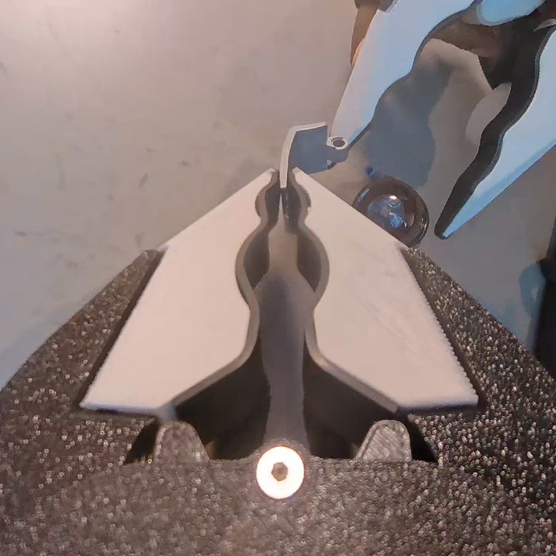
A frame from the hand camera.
depth from camera for the wheel at <392, 211>
Measure in m. Use a full sentence. -> The depth of the wheel at <392, 211> is 0.172 meters.
distance from camera to point <182, 144>, in m? Use a full sentence. -> Point <182, 144> has a depth from the camera of 0.158 meters.
In this picture, how far from the camera is point <345, 118>, in m? Use a full sentence. -> Point <345, 118> appears at a camera distance of 0.158 meters.
Point <182, 144> and the wheel at <392, 211>: distance, in m? Use a full sentence. -> Taking depth into account, point <182, 144> and the wheel at <392, 211> are 0.093 meters apart.
What's the distance to point <312, 239> from the camera position, in m? Use a full sentence. -> The distance between the lens and point <312, 239> is 0.102 meters.
camera to point <465, 178> distance pls
Measure in m. Use a full sentence. -> The camera sees point <465, 178> at a depth of 0.170 meters.
